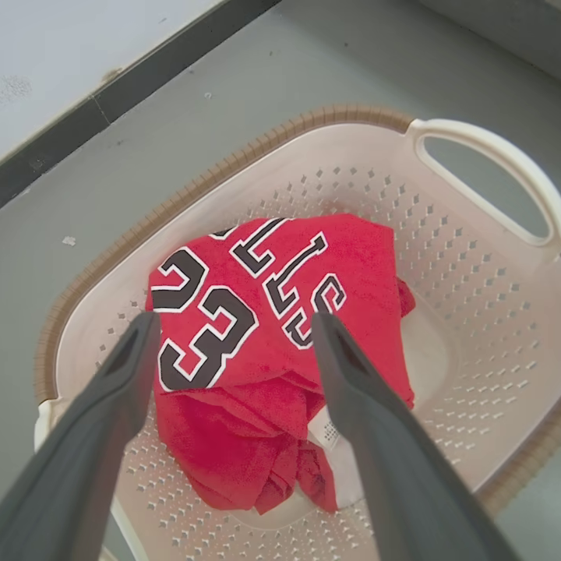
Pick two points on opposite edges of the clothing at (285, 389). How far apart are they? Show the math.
Actual size ≈ 19.7 cm
Endpoints: (276, 218), (291, 493)
Size in pixels = sqrt((291 - 276)^2 + (493 - 218)^2) = 275 px
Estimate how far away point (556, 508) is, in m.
0.280
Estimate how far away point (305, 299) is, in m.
0.252
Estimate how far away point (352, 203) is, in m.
0.316
